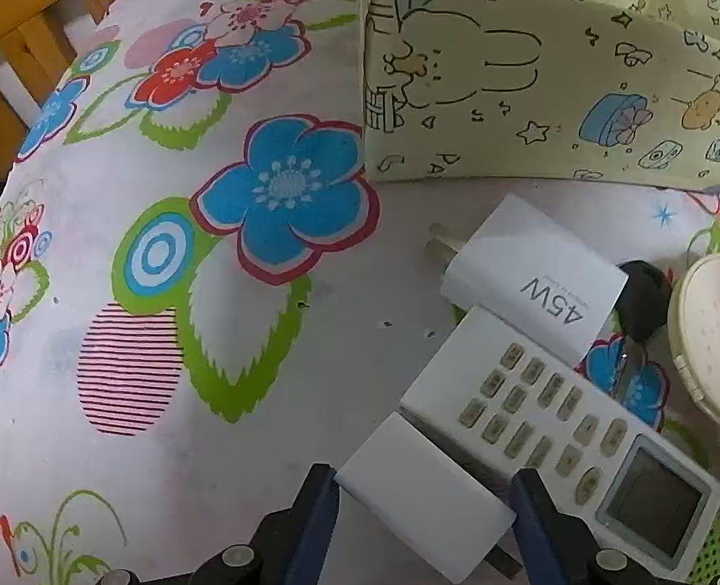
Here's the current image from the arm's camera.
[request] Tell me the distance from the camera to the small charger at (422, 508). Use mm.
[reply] 101 mm
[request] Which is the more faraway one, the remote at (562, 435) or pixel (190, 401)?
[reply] Pixel (190, 401)
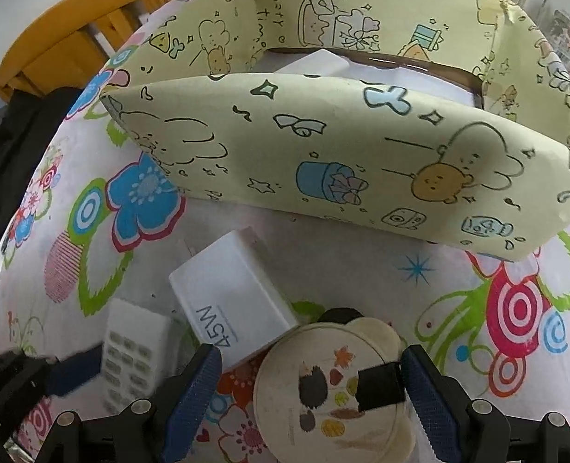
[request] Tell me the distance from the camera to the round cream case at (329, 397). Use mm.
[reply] 104 mm
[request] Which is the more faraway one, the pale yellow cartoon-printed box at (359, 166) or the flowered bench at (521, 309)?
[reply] The flowered bench
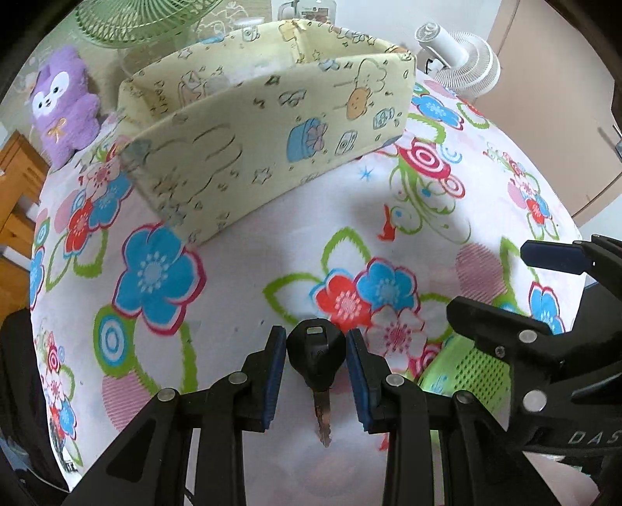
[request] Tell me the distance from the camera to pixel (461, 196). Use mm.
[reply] 183 mm
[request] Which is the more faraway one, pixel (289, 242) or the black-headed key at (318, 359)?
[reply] Pixel (289, 242)
